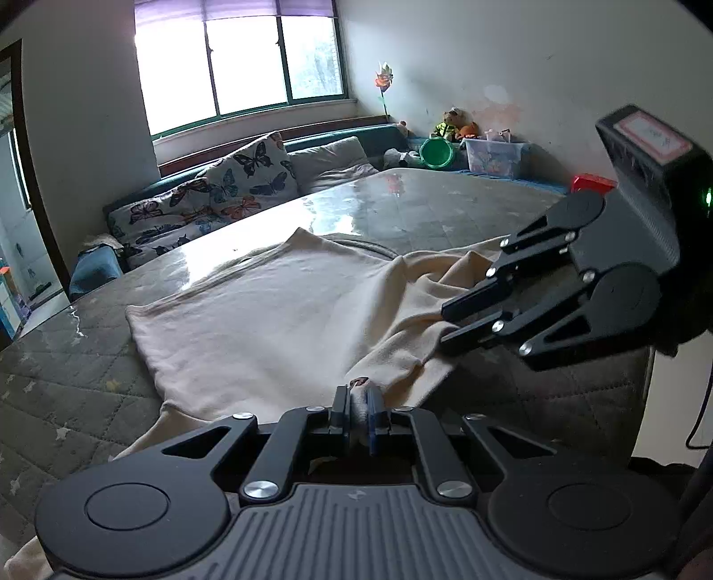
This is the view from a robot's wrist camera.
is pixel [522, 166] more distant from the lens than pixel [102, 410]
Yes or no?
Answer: Yes
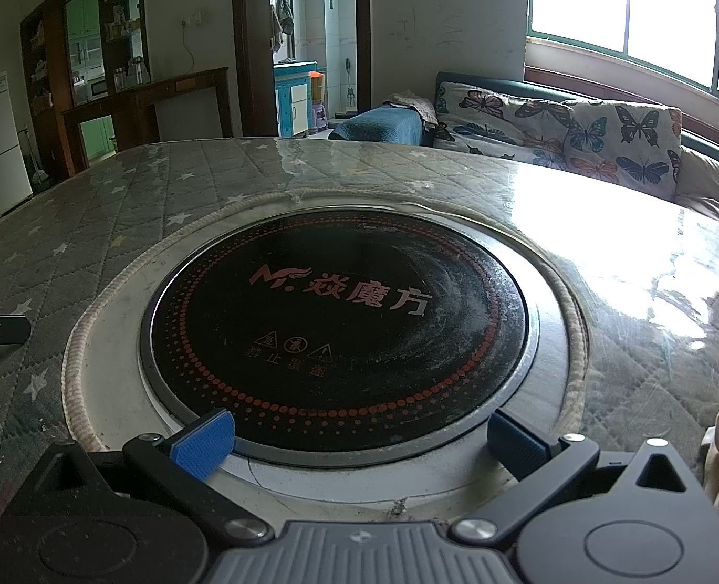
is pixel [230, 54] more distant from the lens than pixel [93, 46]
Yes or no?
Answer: No
